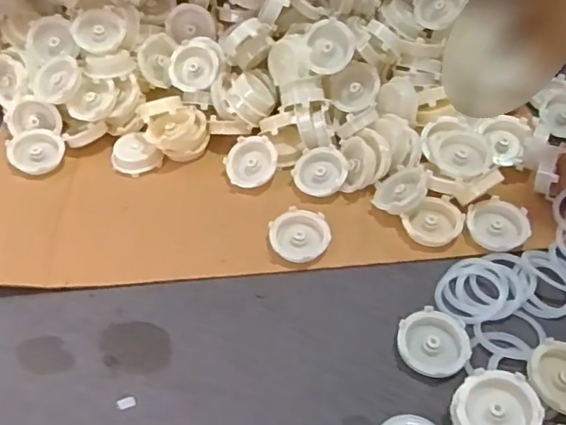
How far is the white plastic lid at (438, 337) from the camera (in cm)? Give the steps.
Edges: (396, 342), (470, 343)
Physical size ~ 6.3 cm
Size in pixels = sqrt((470 - 396)**2 + (343 - 342)**2) = 74 px
Focal length ~ 560 px
Distance = focal length * physical size / size in pixels = 560 * 6.3 / 74 = 47.7 cm
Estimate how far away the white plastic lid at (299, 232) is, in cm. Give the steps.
Edges: (268, 235), (331, 236)
Physical size ~ 6.3 cm
Size in pixels = sqrt((331 - 268)**2 + (236 - 235)**2) = 63 px
Distance = focal length * physical size / size in pixels = 560 * 6.3 / 63 = 56.0 cm
